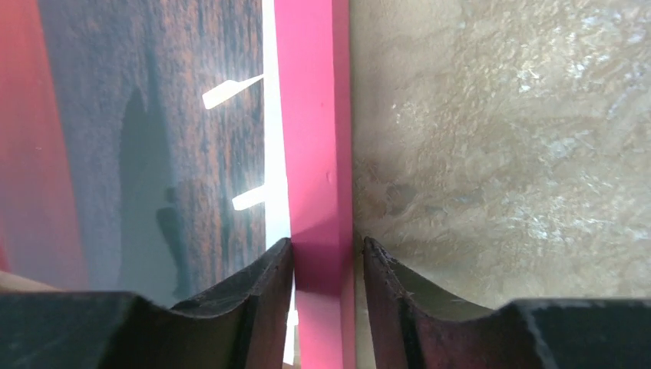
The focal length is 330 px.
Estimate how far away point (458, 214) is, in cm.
13.5
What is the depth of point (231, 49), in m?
0.145
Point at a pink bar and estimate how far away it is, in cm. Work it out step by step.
Position in the image: (311, 138)
Edge pixels: (288, 184), (350, 183)
Span in the image = sqrt((350 - 288)^2 + (184 - 183)^2) = 62 px
Real span ≈ 2.4 cm
Distance from the camera = focal length * real span / span in the image = 330 * 2.4 / 62 = 12.8 cm
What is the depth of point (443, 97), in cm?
12.6
